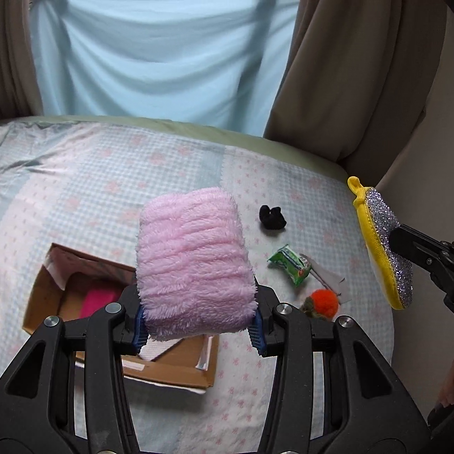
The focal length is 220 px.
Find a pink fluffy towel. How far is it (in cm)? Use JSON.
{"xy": [194, 273], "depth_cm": 7.9}
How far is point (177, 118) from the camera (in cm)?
98.0
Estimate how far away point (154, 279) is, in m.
0.081
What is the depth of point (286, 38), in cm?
59.0
